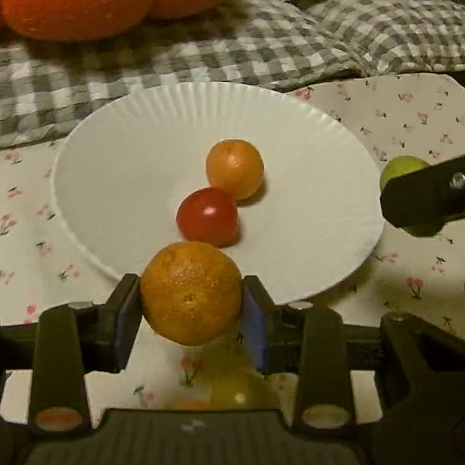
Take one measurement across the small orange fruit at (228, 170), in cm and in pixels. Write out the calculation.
True size ≈ 3.9 cm
Opposite edges: (205, 170), (264, 170)
Size in pixels = 264 − 205 = 59 px
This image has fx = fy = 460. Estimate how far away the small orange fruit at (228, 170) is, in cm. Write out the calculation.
Distance = focal length × true size ÷ size in pixels = 460 × 3.9 ÷ 59 = 30.4 cm
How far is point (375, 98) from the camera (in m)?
0.426
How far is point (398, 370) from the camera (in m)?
0.075
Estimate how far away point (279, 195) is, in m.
0.320
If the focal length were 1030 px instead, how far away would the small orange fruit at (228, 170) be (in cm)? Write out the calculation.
Distance = focal length × true size ÷ size in pixels = 1030 × 3.9 ÷ 59 = 68.1 cm
